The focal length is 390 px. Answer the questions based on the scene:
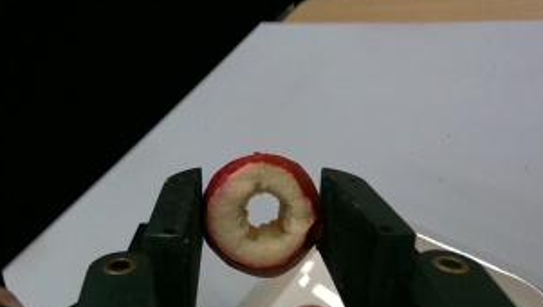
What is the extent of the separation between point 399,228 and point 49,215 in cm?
138.6

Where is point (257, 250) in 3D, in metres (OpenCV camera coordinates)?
(-0.003, 0.021, 0.086)

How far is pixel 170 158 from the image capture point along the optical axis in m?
0.470

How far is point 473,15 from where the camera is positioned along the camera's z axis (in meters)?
0.411

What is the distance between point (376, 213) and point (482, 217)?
0.680 feet

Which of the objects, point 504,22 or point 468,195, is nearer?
point 468,195

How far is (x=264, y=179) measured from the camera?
0.282 ft

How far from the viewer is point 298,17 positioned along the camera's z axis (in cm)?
59.6

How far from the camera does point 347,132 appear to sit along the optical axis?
1.173 feet

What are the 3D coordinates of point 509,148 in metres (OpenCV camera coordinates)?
(0.155, -0.002, 0.275)

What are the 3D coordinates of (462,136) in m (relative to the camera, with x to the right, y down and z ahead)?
(0.137, -0.012, 0.300)

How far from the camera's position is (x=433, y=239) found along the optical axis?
253 mm

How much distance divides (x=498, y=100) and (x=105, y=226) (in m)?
0.396

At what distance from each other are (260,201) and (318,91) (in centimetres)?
14.4

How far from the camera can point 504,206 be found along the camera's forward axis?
0.817 feet

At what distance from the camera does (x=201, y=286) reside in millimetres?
307

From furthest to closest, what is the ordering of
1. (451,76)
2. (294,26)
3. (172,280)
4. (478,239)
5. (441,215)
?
(294,26)
(451,76)
(441,215)
(478,239)
(172,280)

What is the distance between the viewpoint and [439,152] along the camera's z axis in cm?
29.8

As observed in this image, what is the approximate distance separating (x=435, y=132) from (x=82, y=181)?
3.992ft

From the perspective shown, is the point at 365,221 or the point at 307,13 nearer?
the point at 365,221

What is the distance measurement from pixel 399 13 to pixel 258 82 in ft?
0.583

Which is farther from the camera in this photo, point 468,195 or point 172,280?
point 468,195

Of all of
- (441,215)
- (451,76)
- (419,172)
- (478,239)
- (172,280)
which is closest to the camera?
(172,280)
